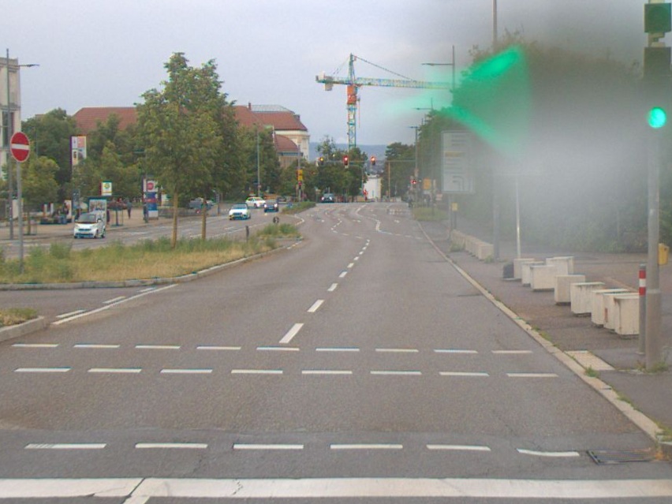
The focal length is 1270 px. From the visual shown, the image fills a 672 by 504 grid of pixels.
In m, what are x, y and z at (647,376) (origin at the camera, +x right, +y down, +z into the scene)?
(3.08, 1.18, 12.47)

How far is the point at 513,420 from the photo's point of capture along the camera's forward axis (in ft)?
32.7

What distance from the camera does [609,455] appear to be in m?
8.59

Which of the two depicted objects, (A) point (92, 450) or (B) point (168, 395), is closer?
(A) point (92, 450)

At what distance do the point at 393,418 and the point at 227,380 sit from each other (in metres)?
2.72

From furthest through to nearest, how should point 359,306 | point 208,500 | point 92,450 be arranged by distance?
1. point 359,306
2. point 92,450
3. point 208,500

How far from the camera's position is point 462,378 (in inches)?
481

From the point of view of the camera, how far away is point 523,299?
24384mm

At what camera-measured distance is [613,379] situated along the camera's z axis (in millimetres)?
12114

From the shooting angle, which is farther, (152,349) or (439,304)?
(439,304)

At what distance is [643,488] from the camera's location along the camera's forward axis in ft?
24.2

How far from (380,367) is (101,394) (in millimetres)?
3428

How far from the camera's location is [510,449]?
29.0 feet

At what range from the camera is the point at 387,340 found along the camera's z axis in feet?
53.4

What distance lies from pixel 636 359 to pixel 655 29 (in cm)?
355

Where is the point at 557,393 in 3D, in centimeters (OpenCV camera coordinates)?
(203, 124, 1162)

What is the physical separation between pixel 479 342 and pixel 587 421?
6173 millimetres

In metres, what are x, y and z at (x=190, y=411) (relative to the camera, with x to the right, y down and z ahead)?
(-1.14, 1.19, 10.15)

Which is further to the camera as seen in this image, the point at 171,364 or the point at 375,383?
the point at 171,364

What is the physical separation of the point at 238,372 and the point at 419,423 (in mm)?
3402

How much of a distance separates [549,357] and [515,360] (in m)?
0.60

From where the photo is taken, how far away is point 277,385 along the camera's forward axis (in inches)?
461

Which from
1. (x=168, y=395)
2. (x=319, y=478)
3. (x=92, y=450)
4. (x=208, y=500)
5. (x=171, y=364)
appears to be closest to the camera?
(x=208, y=500)
